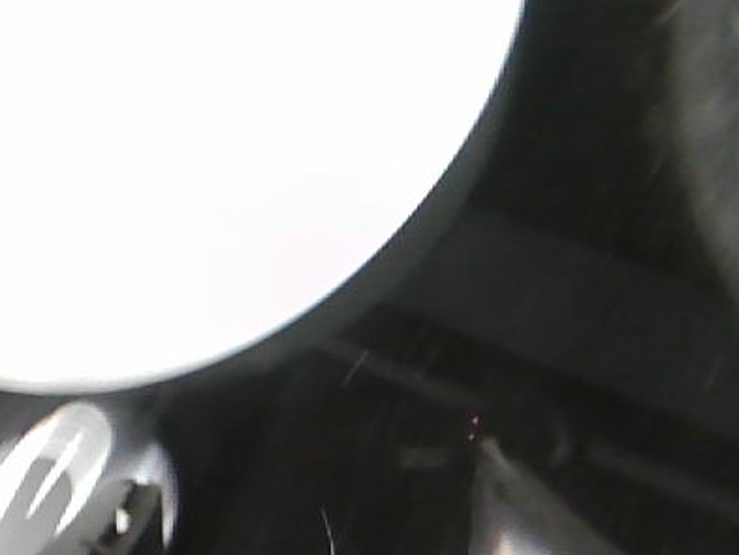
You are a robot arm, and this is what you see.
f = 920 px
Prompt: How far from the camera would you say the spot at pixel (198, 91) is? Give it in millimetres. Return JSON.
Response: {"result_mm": 228}

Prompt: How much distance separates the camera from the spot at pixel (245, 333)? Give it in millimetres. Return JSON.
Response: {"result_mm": 202}

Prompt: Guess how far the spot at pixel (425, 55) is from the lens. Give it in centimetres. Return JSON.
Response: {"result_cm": 21.5}

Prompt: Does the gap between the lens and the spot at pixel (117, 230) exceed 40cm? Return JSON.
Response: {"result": false}

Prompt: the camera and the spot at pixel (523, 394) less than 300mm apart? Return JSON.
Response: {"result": true}

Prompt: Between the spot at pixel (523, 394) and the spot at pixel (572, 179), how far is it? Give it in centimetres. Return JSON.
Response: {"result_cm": 5.0}

